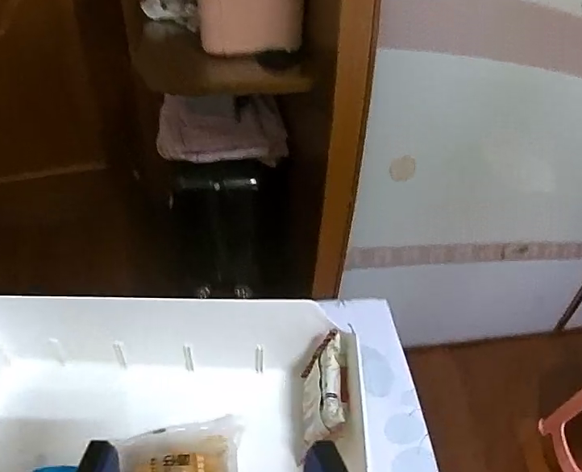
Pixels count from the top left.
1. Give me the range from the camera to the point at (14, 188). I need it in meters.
around 1.403 m
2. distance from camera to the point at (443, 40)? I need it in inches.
around 27.5 in
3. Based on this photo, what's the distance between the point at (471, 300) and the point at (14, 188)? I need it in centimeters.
around 138.3 cm
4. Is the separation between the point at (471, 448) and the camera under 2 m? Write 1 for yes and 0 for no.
1
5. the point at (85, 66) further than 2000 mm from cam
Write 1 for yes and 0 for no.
0
